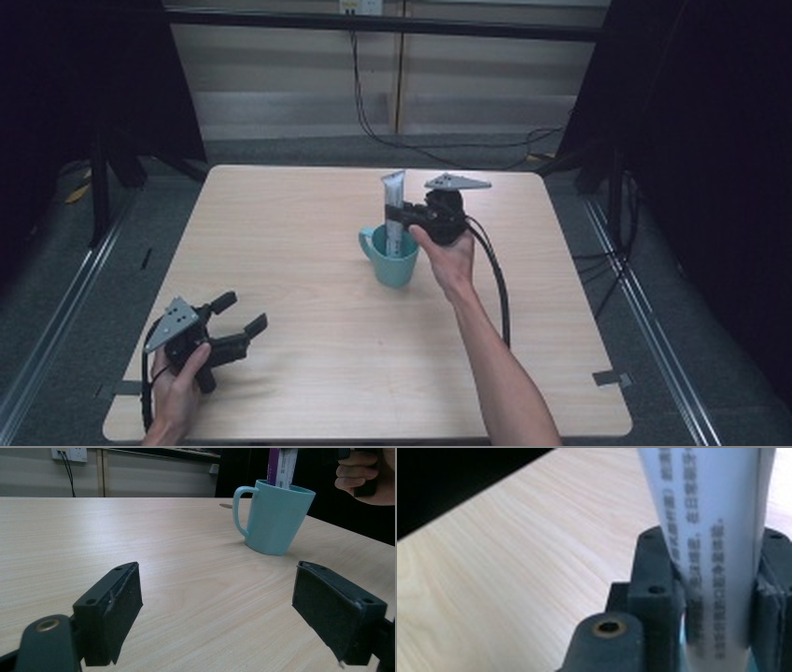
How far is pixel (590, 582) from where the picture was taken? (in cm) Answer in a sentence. That's 34.1 cm.
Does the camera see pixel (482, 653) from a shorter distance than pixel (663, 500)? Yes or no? no
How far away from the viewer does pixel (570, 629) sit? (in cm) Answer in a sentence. It's roughly 31.3 cm from the lens.
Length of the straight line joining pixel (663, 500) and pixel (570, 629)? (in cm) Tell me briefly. ~24.4 cm
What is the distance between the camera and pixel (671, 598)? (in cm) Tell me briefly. Approximately 7.6 cm.
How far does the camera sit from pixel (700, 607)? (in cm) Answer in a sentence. Pixel (700, 607) sits about 8.8 cm away.
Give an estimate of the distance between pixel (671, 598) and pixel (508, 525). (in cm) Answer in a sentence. I'd say 38.2 cm.
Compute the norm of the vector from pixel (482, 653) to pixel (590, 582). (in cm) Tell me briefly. About 9.1 cm, straight-line.
